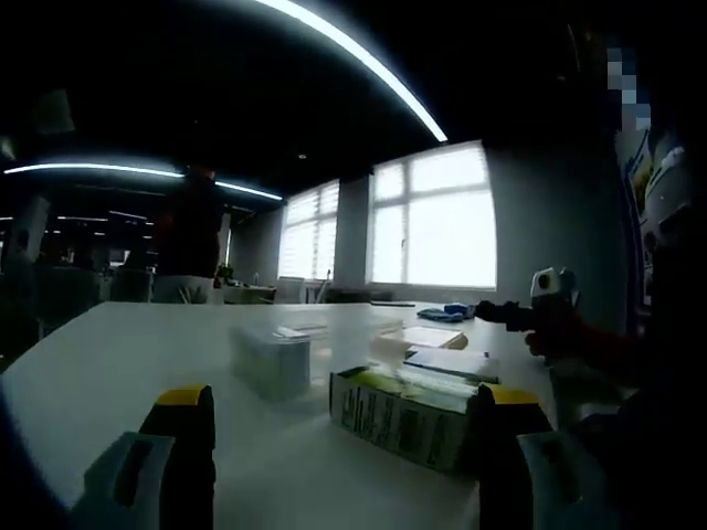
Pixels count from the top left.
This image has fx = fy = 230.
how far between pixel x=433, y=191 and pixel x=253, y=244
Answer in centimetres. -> Approximately 410.5 cm
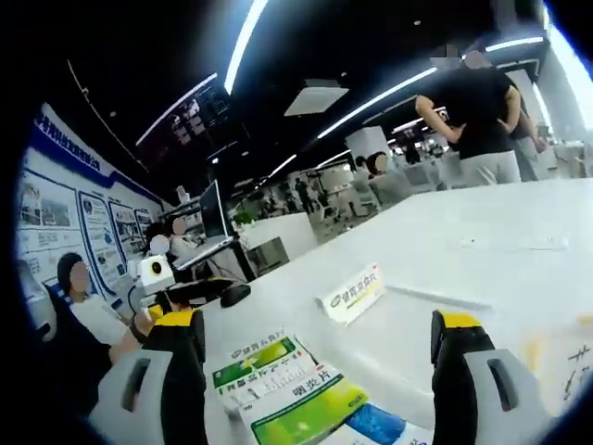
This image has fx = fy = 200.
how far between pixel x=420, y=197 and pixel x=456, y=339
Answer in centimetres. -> Approximately 98.6 cm
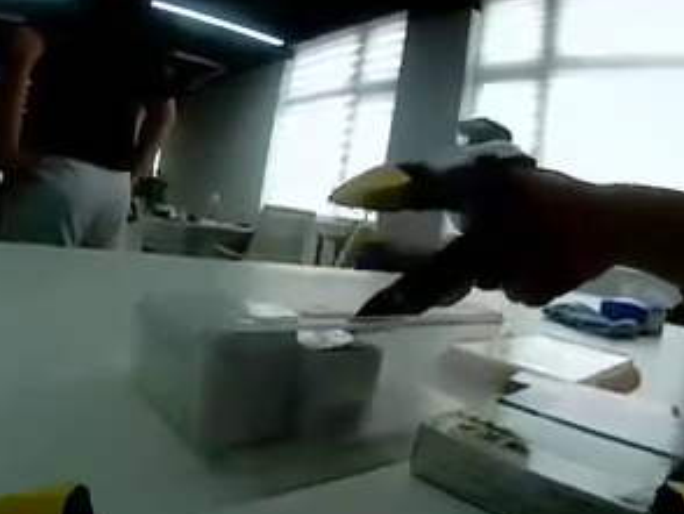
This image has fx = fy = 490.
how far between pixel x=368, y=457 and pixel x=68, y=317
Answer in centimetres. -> Approximately 34.1 cm
